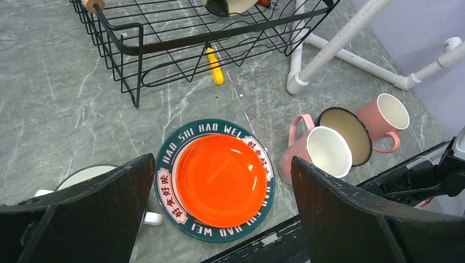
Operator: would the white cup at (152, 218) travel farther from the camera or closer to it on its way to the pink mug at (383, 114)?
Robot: farther
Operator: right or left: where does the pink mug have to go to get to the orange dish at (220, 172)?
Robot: left
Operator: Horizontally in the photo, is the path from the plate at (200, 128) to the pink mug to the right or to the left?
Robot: right
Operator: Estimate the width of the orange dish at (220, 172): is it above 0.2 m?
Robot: No
